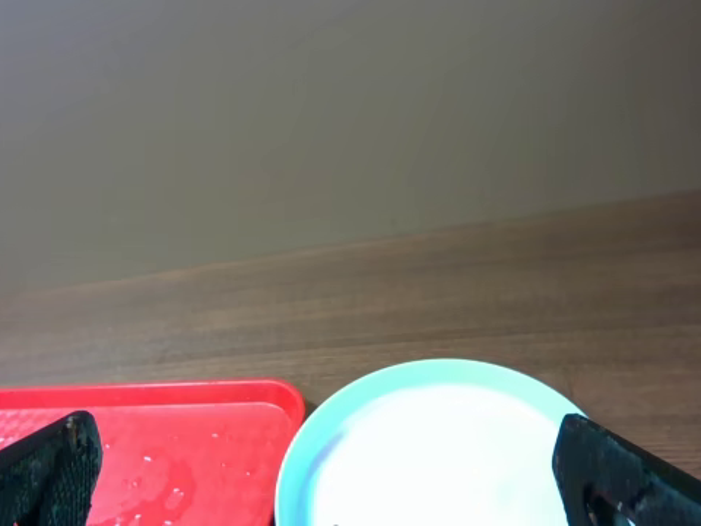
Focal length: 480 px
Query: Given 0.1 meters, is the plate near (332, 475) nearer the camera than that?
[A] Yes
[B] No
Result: B
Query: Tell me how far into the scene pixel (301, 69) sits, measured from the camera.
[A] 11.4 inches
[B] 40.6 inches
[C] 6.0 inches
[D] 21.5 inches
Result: D
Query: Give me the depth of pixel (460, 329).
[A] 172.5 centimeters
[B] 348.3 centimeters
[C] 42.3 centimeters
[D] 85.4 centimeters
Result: C
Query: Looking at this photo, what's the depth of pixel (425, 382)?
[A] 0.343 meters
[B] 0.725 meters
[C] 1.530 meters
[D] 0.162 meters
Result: A
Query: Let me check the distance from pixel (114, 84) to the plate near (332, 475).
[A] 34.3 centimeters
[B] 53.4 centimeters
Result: B
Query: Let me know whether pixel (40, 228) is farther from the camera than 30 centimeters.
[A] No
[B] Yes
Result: B
